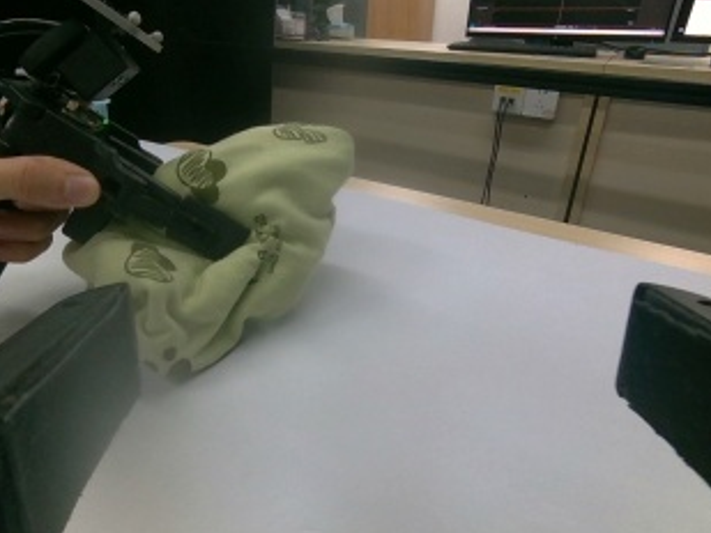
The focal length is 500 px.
### Depth order question: does the surface at (x=475, y=361) come after the surface at (x=610, y=485) going away from the camera?
yes

### What's the range from the camera to the surface at (x=337, y=102)?
1646 mm

### Are the camera and the surface at (x=387, y=416) separated by more than 100 mm?
yes

### In three-dimensional space, how far apart are the surface at (x=475, y=361) and the surface at (x=544, y=322)?
64 mm

